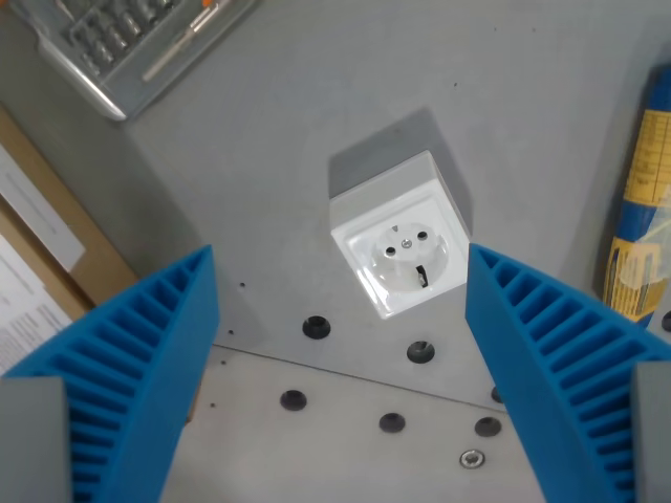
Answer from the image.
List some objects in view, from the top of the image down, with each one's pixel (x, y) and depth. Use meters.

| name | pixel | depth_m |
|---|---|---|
| cardboard box | [28, 182] | 0.334 |
| white power socket | [401, 231] | 0.335 |
| blue and yellow tube | [637, 270] | 0.348 |
| cardboard box | [38, 299] | 0.331 |

